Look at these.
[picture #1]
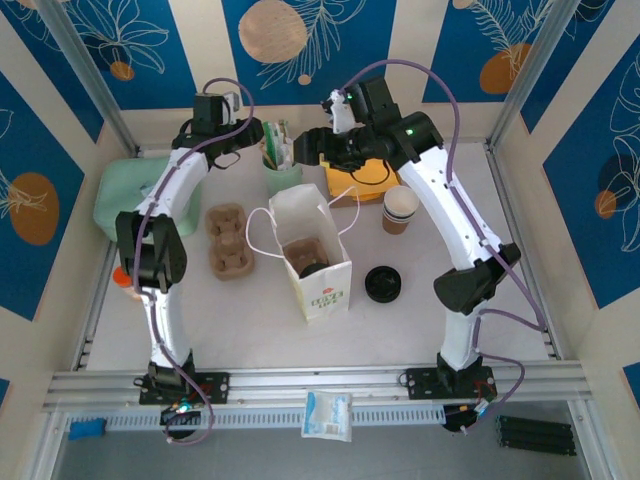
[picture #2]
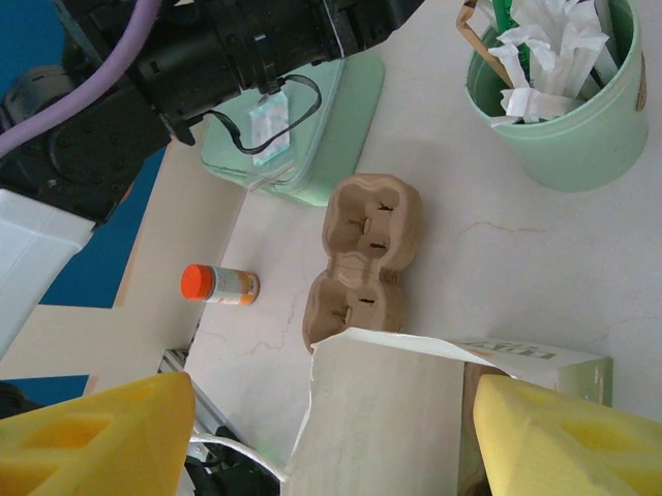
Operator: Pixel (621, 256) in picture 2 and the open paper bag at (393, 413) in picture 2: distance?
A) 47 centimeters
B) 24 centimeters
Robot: B)
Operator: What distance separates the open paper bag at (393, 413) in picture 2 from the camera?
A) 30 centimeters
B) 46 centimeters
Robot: A)
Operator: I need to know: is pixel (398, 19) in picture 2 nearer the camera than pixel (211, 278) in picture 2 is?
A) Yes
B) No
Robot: A)
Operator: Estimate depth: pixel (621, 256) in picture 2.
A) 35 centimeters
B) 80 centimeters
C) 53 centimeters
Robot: A)
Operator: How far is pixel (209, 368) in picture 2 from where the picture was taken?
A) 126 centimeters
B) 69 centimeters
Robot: B)
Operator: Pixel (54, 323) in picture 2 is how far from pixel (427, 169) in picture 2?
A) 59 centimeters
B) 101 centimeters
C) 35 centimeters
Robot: A)
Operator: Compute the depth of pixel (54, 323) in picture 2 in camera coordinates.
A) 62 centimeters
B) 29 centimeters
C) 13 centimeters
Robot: A)
